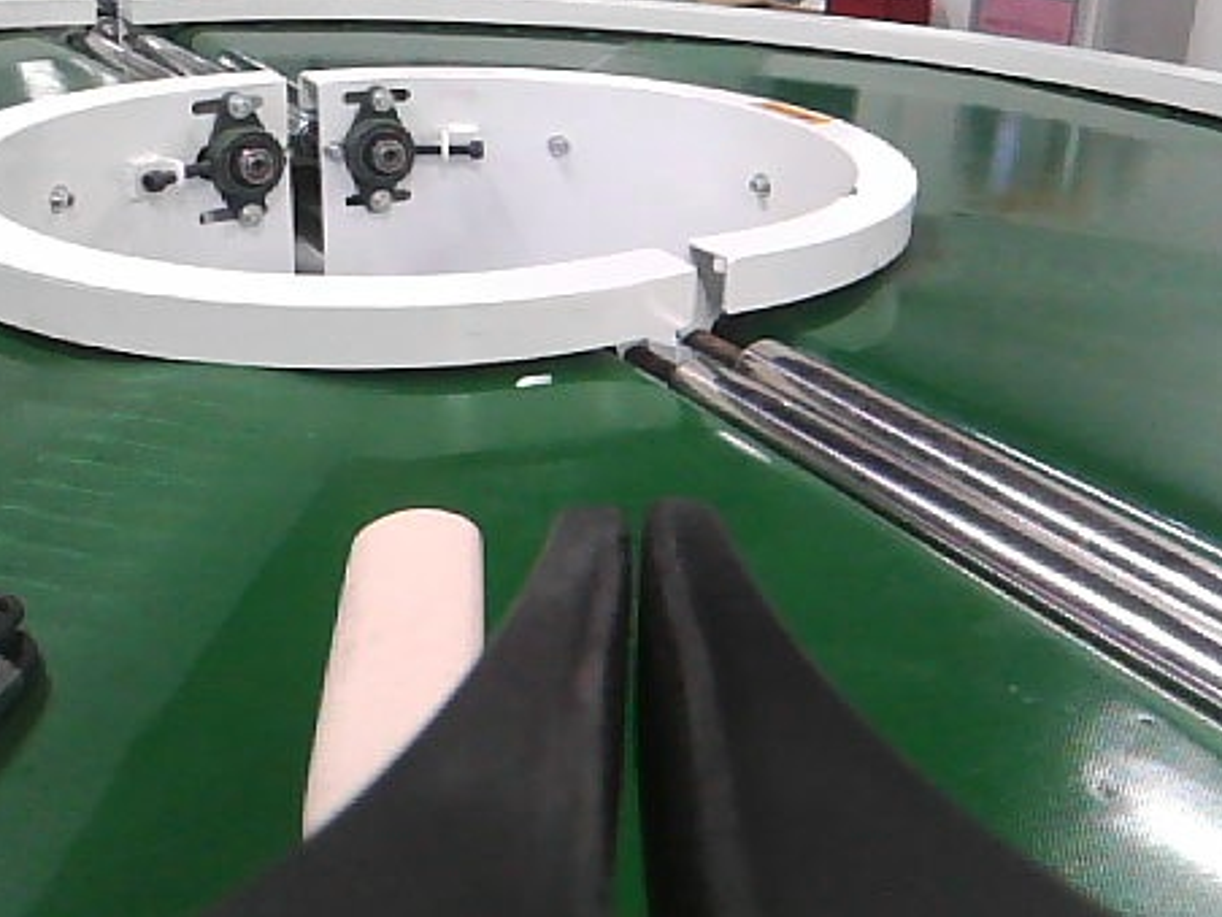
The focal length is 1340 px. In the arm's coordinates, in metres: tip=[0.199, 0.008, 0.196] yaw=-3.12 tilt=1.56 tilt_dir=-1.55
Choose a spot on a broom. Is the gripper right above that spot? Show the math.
Broom: at (396, 653)
Going straight down, the gripper lands: below the picture
Gap right in the picture ≈ -0.049 m
Gap up in the picture ≈ 0.176 m
Picture right, in the arm's axes = (cos(yaw), sin(yaw)) = (cos(-3.12), sin(-3.12)) = (-1.000, -0.022)
Picture up, in the arm's axes = (-sin(yaw), cos(yaw)) = (0.022, -1.000)
Move = gap right * picture right + gap up * picture up = -0.049 * (-1.000, -0.022) + 0.176 * (0.022, -1.000) = (0.053, -0.175) m
Target = tip + move = (0.199, 0.008) + (0.053, -0.175) = (0.252, -0.167) m
Distance to move = sqrt(0.053^2 + (-0.175)^2) = 0.183 m
Lined up (within 0.02 m)? 0.183 >= 0.02, so no
